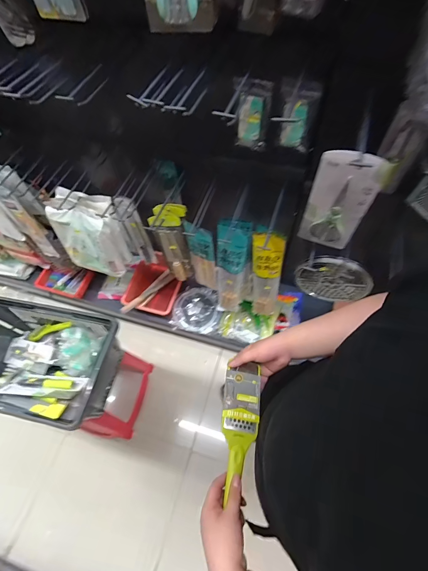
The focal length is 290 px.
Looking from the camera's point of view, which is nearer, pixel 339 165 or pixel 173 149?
pixel 339 165

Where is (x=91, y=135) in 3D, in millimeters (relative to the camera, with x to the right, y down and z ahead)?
(-492, -598, 1179)

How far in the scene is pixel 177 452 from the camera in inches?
55.24

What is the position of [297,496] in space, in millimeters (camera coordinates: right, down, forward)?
(119, 301, 420)

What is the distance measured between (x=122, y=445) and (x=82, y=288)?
84.1 centimetres

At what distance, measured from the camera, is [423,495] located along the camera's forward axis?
40.5cm

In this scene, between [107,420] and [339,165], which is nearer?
[339,165]

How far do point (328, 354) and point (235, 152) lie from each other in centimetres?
69.2

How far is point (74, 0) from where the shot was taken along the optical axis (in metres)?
0.535

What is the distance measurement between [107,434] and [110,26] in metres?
1.437

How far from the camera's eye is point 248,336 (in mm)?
1421

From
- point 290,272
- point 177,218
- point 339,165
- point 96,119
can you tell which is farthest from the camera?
point 290,272

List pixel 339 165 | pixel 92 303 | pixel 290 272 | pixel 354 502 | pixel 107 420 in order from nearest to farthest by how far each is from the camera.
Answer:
pixel 354 502
pixel 339 165
pixel 107 420
pixel 290 272
pixel 92 303

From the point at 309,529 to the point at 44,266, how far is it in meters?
1.654

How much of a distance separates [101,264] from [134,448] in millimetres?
887

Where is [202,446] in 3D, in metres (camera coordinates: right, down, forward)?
(-0.057, 0.786, 1.437)

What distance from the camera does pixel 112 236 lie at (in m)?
1.068

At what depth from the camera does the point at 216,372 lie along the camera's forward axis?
1.626m

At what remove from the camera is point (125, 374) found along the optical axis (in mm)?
1502

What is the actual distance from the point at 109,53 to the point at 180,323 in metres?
1.091

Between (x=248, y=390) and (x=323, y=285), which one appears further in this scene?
(x=323, y=285)

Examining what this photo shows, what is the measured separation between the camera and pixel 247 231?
2.880 feet

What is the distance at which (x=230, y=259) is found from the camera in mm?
985
